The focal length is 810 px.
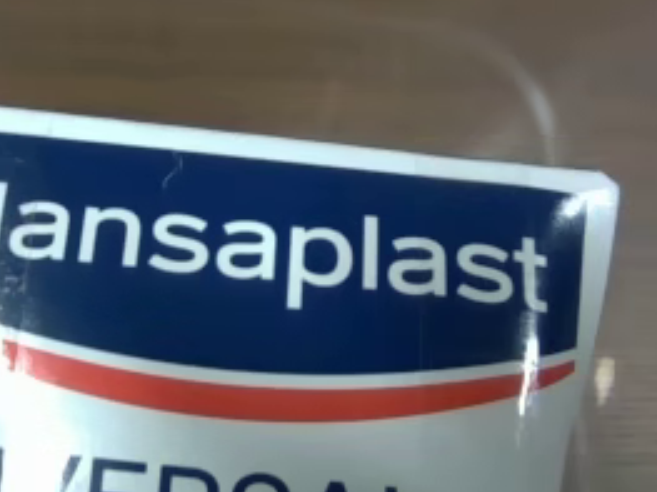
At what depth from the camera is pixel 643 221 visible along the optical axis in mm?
221

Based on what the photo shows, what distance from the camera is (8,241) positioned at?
7.1 centimetres

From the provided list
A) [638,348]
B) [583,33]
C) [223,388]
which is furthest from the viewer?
[583,33]

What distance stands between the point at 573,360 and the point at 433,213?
19 mm

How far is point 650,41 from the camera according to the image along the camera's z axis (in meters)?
0.239

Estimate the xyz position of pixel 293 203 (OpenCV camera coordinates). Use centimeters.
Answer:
(-0.4, -0.4, 7.6)

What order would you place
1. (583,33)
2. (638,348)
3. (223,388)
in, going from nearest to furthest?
(223,388) < (638,348) < (583,33)

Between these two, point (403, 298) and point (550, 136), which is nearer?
point (403, 298)

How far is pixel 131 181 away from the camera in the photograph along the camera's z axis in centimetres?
7.4

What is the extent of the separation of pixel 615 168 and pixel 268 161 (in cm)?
16.6

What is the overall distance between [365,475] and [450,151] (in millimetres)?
143

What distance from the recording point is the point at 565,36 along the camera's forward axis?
23.0 centimetres

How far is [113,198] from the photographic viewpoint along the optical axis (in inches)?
2.90

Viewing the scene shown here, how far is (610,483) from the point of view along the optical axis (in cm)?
19.7

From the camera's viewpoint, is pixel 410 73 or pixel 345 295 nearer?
pixel 345 295

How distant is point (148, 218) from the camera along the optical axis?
7.4cm

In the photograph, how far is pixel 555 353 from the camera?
0.261 ft

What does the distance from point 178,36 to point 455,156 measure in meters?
0.073

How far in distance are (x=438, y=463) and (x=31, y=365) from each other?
3.8 centimetres

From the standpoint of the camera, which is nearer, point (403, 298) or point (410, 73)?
point (403, 298)

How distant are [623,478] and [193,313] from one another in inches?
6.14

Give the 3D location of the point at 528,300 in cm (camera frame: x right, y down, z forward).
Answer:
(1.8, 0.5, 7.9)

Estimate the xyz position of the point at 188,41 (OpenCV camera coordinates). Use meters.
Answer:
(-0.034, -0.049, 0.193)
